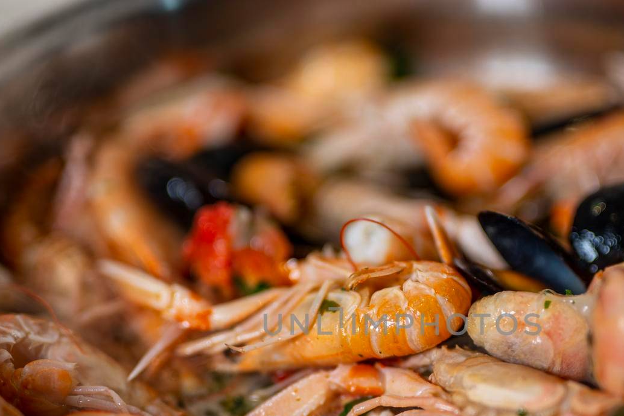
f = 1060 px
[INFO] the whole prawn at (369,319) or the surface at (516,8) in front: whole prawn at (369,319)
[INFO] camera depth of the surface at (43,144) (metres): 0.428
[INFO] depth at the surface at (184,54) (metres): 0.469
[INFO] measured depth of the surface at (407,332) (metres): 0.308
